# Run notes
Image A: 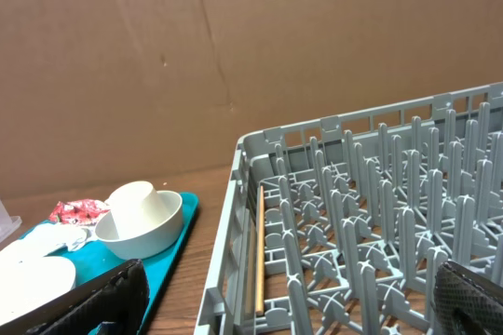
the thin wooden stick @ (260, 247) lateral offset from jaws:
4cm to the left
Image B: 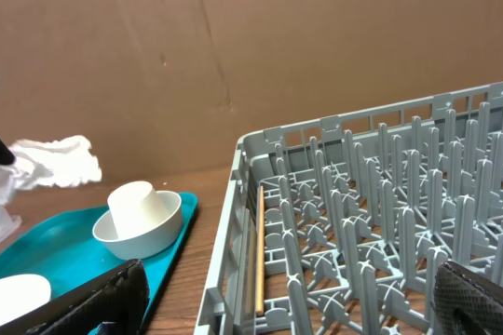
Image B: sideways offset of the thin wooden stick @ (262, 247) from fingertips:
3cm to the left
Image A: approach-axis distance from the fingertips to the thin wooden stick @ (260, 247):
21cm
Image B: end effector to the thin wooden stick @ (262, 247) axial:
22cm
